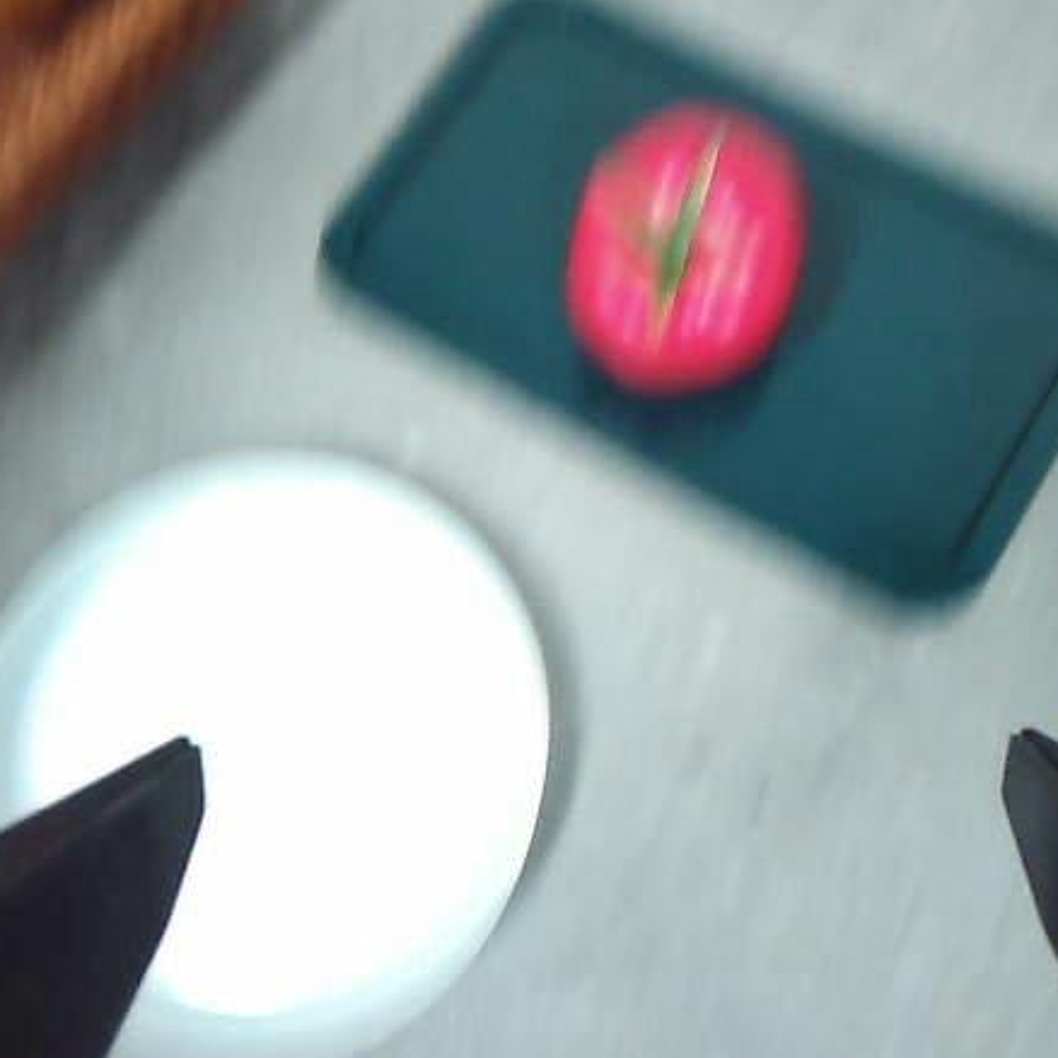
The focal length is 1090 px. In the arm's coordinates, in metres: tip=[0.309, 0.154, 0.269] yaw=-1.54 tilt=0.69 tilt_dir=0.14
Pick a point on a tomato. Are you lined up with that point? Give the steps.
Tomato: at (689, 230)
Where the gripper would land if it went straight down: (660, 829)
Gap right in the picture ≈ 0.011 m
Gap up in the picture ≈ 0.171 m
Picture right, in the arm's axes = (cos(yaw), sin(yaw)) = (cos(-1.54), sin(-1.54)) = (0.031, -1.000)
Picture up, in the arm's axes = (-sin(yaw), cos(yaw)) = (1.000, 0.031)
Move = gap right × picture right + gap up × picture up = 0.011 × (0.031, -1.000) + 0.171 × (1.000, 0.031) = (0.171, -0.006) m
Target = tip + move = (0.309, 0.154) + (0.171, -0.006) = (0.480, 0.148) m
Distance to move = √(0.171² + (-0.006)²) = 0.171 m
Lined up (within 0.02 m)? 0.171 ≥ 0.02, so no
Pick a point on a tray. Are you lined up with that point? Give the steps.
Tray: at (892, 438)
Where the gripper would land if it went straight down: (660, 829)
Gap right in the picture ≈ 0.082 m
Gap up in the picture ≈ 0.133 m
Picture right, in the arm's axes = (cos(yaw), sin(yaw)) = (cos(-1.54), sin(-1.54)) = (0.031, -1.000)
Picture up, in the arm's axes = (-sin(yaw), cos(yaw)) = (1.000, 0.031)
Move = gap right × picture right + gap up × picture up = 0.082 × (0.031, -1.000) + 0.133 × (1.000, 0.031) = (0.136, -0.078) m
Target = tip + move = (0.309, 0.154) + (0.136, -0.078) = (0.445, 0.076) m
Distance to move = √(0.136² + (-0.078)²) = 0.157 m
Lined up (within 0.02 m)? 0.157 ≥ 0.02, so no
